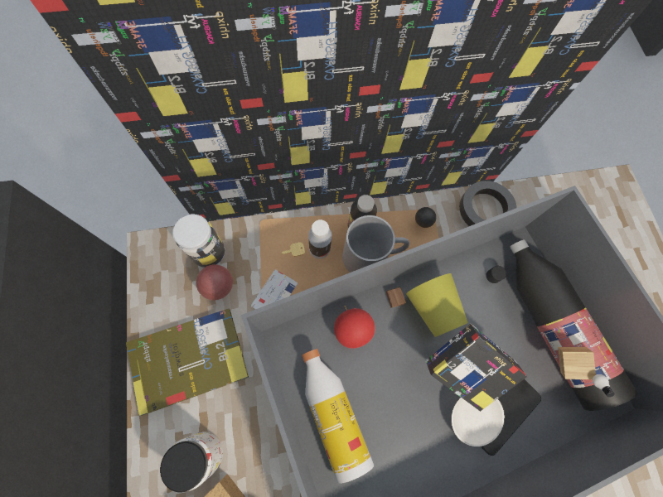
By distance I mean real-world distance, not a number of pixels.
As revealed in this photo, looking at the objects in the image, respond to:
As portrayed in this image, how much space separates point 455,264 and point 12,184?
771 mm

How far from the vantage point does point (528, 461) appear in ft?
2.25

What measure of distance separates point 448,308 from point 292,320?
287mm

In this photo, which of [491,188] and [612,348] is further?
[491,188]

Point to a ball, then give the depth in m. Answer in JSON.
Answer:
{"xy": [425, 217], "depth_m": 0.786}

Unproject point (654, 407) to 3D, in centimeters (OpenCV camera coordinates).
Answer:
(55.7, 27.5, 67.7)

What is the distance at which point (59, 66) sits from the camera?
6.121 ft

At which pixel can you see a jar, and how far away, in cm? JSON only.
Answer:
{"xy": [198, 240], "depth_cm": 67.2}

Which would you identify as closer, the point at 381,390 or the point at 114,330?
the point at 381,390

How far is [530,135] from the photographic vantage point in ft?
4.05

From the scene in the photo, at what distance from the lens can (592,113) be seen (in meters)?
1.89

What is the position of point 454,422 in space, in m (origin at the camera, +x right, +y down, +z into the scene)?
(0.211, 0.298, 0.675)

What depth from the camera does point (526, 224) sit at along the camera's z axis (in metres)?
0.82

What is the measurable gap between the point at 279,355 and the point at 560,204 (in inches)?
23.00

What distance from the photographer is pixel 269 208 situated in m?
1.41

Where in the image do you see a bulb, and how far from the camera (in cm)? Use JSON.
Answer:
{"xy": [602, 384], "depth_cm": 60.0}

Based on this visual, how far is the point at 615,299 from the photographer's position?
2.210 ft

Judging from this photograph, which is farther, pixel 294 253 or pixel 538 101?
pixel 538 101

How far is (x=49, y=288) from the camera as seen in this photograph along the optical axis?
2.098ft

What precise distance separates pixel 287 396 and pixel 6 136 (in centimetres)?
186.4
